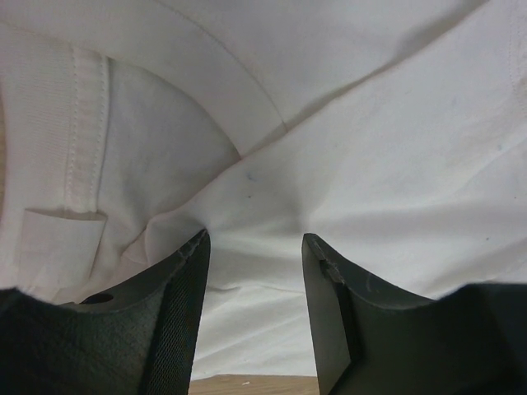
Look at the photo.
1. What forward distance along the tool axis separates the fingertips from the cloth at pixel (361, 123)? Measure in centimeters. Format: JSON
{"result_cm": 3.3}
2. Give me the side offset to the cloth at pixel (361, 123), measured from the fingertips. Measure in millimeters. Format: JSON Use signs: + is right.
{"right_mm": 46}
